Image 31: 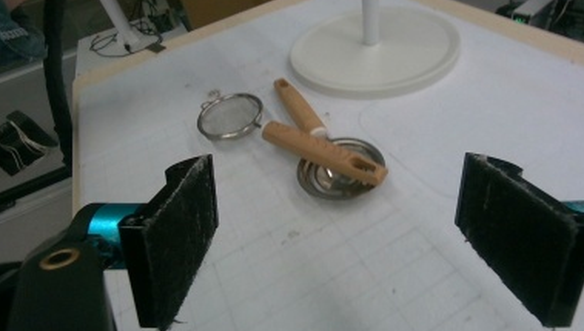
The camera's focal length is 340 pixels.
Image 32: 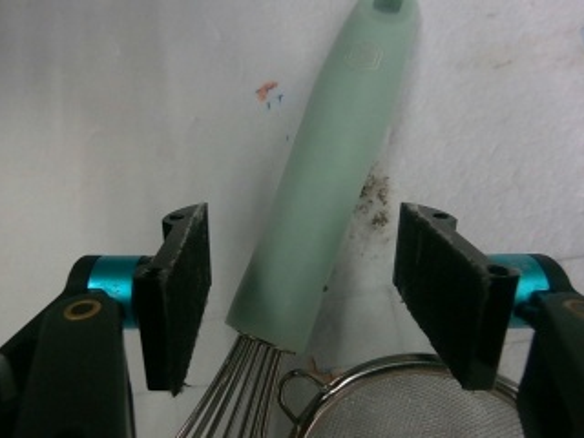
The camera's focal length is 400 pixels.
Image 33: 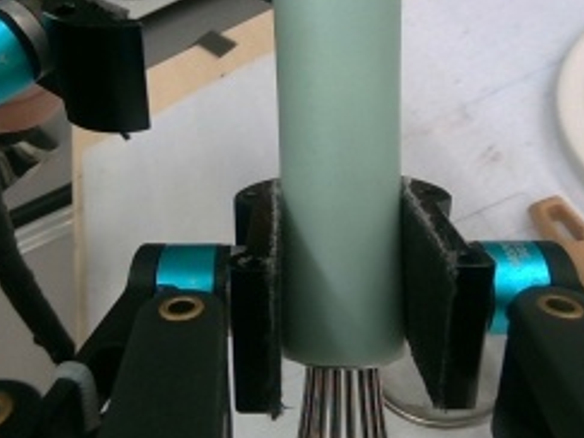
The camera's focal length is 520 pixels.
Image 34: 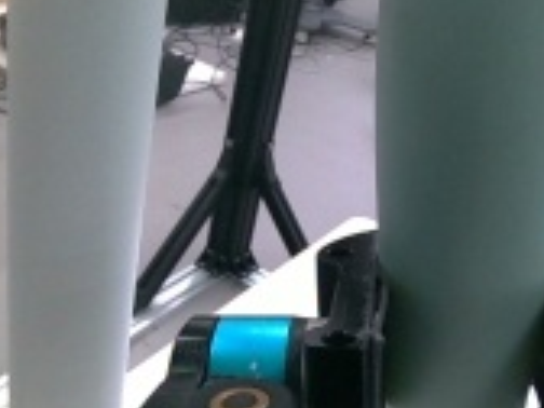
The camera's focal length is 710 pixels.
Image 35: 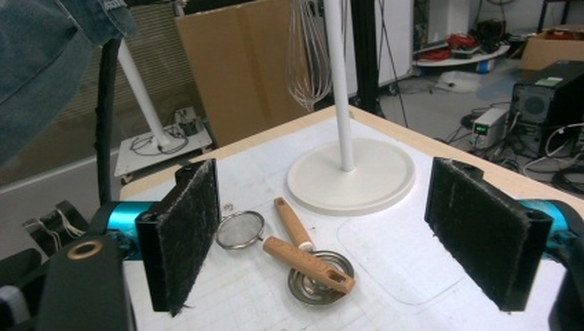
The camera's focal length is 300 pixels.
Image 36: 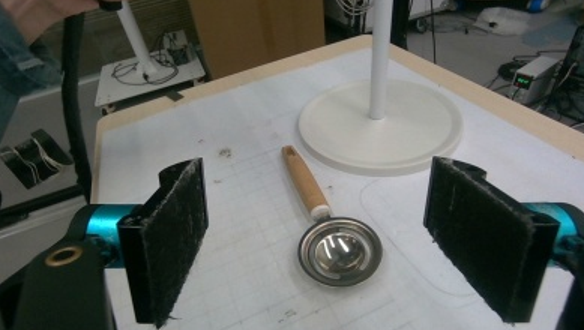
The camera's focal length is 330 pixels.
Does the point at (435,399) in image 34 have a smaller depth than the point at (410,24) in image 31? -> Yes.
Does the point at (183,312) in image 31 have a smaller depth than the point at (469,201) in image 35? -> No.
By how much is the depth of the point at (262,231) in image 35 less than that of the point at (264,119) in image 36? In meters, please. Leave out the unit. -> 0.088
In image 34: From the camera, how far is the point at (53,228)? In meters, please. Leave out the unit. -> 0.106
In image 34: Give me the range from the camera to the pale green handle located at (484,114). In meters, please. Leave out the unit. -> 0.075
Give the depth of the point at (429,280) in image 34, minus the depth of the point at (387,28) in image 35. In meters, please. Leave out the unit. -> -2.202
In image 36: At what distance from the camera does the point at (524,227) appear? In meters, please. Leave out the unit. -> 0.064
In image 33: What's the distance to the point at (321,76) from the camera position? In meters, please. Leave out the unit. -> 0.080
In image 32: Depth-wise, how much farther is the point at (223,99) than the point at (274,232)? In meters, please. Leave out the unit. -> 0.042
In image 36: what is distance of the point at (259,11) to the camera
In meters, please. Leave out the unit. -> 1.831
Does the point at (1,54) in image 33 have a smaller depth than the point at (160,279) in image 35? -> No.
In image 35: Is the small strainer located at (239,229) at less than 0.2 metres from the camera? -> No.
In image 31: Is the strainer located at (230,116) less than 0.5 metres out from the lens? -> Yes.
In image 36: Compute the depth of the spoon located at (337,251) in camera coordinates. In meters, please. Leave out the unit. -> 0.290
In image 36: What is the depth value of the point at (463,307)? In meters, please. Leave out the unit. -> 0.251
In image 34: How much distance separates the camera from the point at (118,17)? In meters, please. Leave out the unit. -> 0.092
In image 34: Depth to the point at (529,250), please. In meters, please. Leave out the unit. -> 0.082
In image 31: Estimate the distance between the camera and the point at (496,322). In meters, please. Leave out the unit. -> 0.191
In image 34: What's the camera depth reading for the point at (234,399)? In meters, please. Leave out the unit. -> 0.073
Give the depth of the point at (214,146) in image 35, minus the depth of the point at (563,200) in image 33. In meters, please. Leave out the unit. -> 1.969
